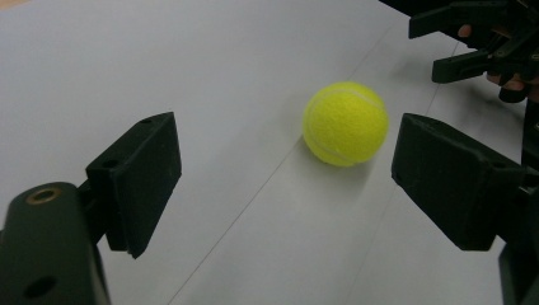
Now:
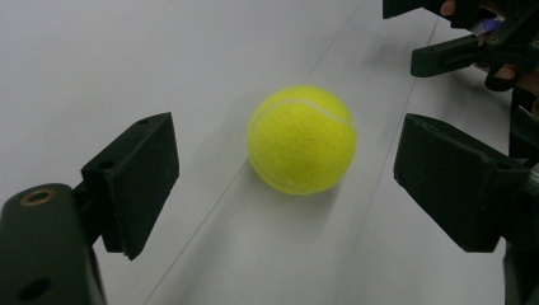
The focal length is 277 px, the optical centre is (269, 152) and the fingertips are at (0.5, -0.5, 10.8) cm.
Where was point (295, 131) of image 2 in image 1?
[344, 111]
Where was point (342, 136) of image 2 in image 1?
[379, 117]
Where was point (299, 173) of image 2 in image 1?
[346, 142]
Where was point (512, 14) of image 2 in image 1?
[517, 35]
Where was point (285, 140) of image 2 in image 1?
[336, 117]
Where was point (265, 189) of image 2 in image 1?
[312, 163]
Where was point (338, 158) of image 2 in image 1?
[375, 133]
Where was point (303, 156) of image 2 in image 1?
[349, 129]
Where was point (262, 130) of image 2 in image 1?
[318, 110]
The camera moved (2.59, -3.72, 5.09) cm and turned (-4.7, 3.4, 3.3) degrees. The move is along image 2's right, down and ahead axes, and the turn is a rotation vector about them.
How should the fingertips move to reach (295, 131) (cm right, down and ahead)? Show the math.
In image 1: (344, 111)
Lens distortion: small
Without the rotation = (344, 111) rotated by (4.7, -3.4, -3.3) degrees = (325, 84)
Disparity in y = 84 - 131 = -47 px
Pixels from centre = 84 - 152 = -68 px
Depth = (focal length × move down - pixels from centre × move ahead) / disparity = (277 × (-3.72) - (-68) × 5.09) / (-47) = (-1030.44 - (-346.12)) / (-47) = -684.32 / (-47) = 14.6 cm
Right of the camera = (x - centre x) × depth / focal length = (295 - 269) × 14.6 / 277 = 1.4 cm
Down from the camera = (y - centre y) × depth / focal length = (131 - 152) × 14.6 / 277 = -1.1 cm
Offset = (right, down, depth) - fingertips = (1.4, -1.1, 14.6) - (0.5, -0.5, 10.8) = (0.9, -0.6, 3.8) cm
Between the fingers? no
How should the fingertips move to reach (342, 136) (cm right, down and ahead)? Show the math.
In image 1: (379, 117)
Lens distortion: small
Without the rotation = (379, 117) rotated by (4.7, -3.4, -3.3) degrees = (359, 89)
Disparity in y = 89 - 136 = -47 px
Pixels from centre = 89 - 152 = -63 px
Depth = (focal length × move down - pixels from centre × move ahead) / disparity = (277 × (-3.72) - (-63) × 5.09) / (-47) = (-1030.44 - (-320.67)) / (-47) = -709.77 / (-47) = 15.1 cm
Right of the camera = (x - centre x) × depth / focal length = (342 - 269) × 15.1 / 277 = 4.0 cm
Down from the camera = (y - centre y) × depth / focal length = (136 - 152) × 15.1 / 277 = -0.9 cm
Offset = (right, down, depth) - fingertips = (4.0, -0.9, 15.1) - (0.5, -0.5, 10.8) = (3.5, -0.4, 4.3) cm
Between the fingers? no
